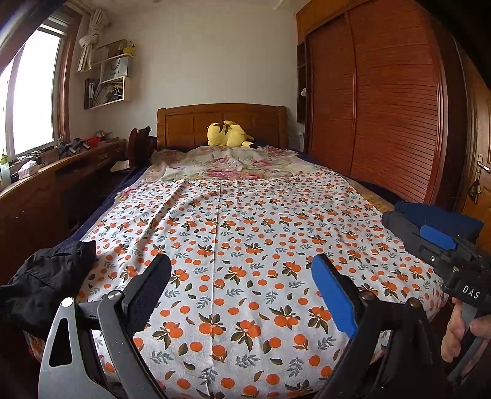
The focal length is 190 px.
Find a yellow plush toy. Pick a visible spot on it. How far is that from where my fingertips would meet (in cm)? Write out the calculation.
Where the fingertips would meet: at (240, 256), depth ≈ 13.1 cm
Yellow plush toy: at (227, 133), depth ≈ 168.9 cm
Forward = object depth − fingertip depth = 168.9 − 13.1 = 155.8 cm
Right of the fingertips ≈ -12.5 cm
Down from the fingertips ≈ -72.5 cm
Straight-line distance = √(forward² + right² + down²) = √(155.8² + (-12.5)² + (-72.5)²) = 172.3 cm
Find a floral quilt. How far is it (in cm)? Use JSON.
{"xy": [241, 322], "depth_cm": 29.1}
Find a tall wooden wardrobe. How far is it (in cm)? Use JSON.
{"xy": [386, 111], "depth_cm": 72.2}
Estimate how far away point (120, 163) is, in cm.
147.4
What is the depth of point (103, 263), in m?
0.407
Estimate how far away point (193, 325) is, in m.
0.279
